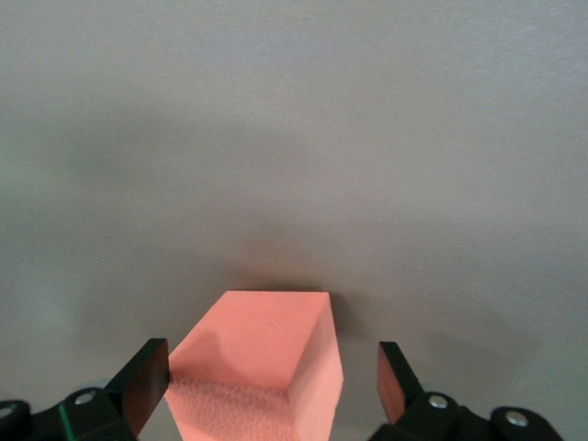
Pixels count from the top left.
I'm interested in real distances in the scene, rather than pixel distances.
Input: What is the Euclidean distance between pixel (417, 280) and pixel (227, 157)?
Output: I get 114 millimeters.
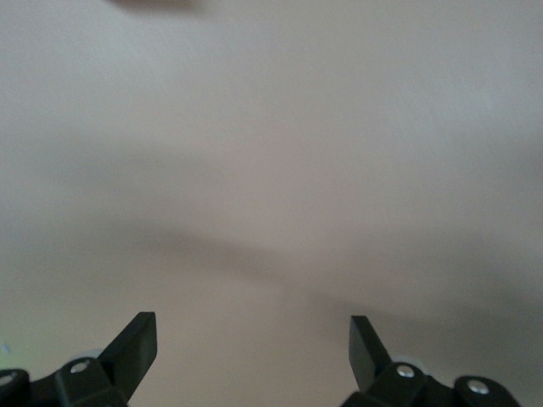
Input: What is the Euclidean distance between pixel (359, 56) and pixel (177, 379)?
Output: I get 335 millimeters.
